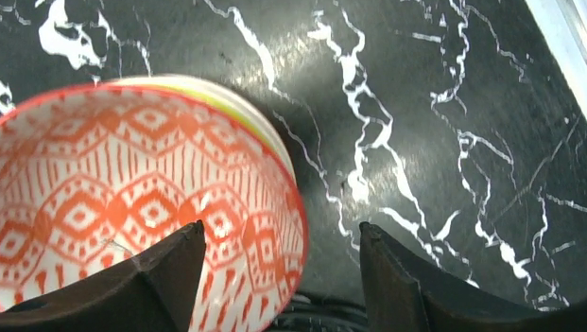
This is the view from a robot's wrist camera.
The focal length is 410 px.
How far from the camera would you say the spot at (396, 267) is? About 9.7 centimeters
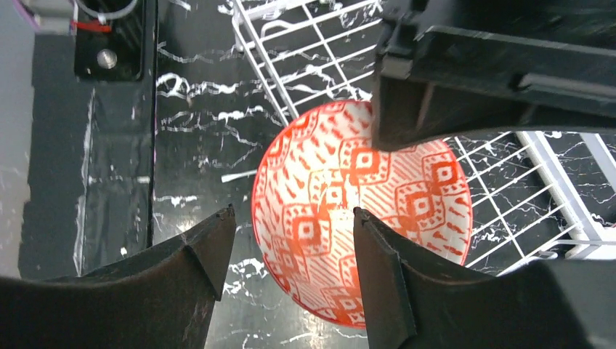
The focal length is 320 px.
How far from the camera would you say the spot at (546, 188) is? About 40.2 centimeters
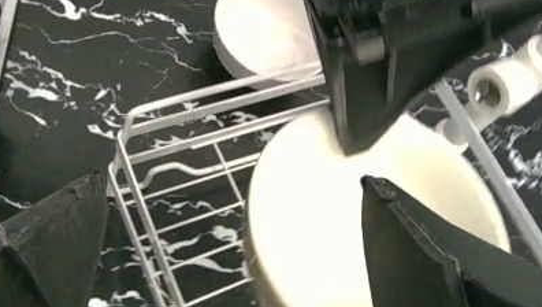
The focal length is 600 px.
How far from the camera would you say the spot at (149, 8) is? About 54.3 centimeters
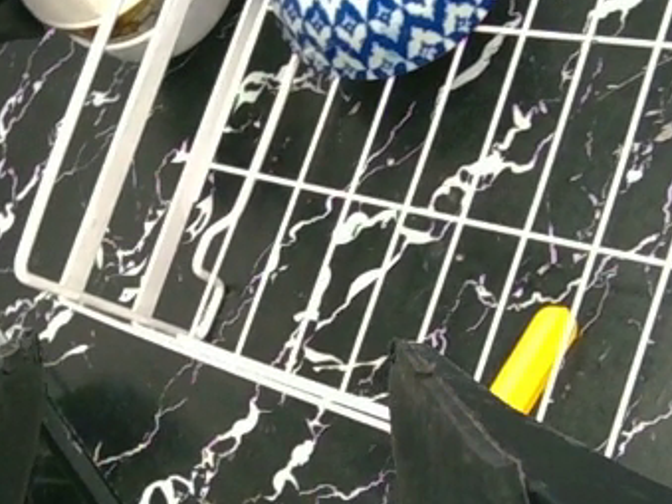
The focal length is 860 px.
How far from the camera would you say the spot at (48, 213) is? About 51.2 centimeters
